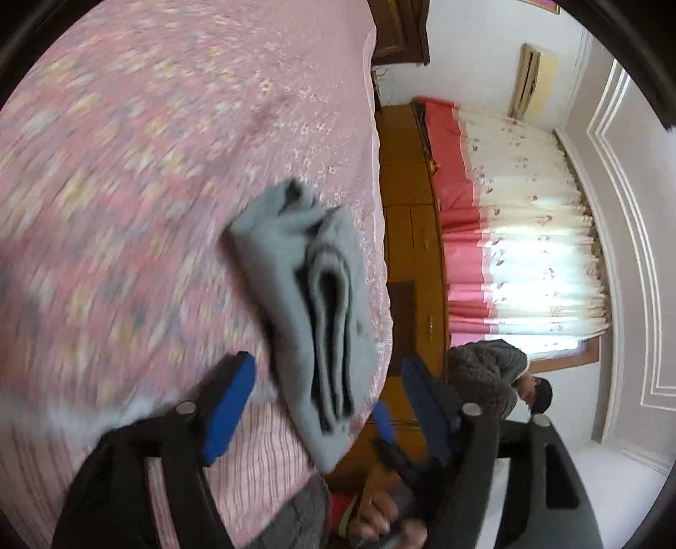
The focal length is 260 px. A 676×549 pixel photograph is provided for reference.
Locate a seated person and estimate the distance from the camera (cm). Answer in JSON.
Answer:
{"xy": [494, 376], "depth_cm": 119.5}

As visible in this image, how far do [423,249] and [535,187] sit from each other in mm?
1361

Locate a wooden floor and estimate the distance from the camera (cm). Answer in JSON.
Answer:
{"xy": [410, 219], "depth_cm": 171.9}

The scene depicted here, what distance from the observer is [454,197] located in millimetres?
1826

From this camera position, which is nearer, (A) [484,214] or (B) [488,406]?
(B) [488,406]

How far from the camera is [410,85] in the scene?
168.4cm

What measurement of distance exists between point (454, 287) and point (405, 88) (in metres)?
1.771

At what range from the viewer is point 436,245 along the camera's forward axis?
1.640 m

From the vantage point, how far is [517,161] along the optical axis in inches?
66.66

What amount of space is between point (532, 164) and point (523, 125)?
1.513 ft

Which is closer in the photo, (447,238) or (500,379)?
(500,379)

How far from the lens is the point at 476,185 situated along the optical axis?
5.862 ft

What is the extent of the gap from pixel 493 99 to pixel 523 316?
1.983 meters

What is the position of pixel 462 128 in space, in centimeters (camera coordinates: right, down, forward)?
(120.1, -143.0, 180.7)

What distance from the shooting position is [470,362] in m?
1.339

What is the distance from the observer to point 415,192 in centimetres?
174.2

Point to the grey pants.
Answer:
(313,304)

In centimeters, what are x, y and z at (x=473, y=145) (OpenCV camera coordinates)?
(127.4, -124.2, 178.6)

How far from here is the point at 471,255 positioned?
1.789 m

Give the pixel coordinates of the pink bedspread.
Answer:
(127, 169)
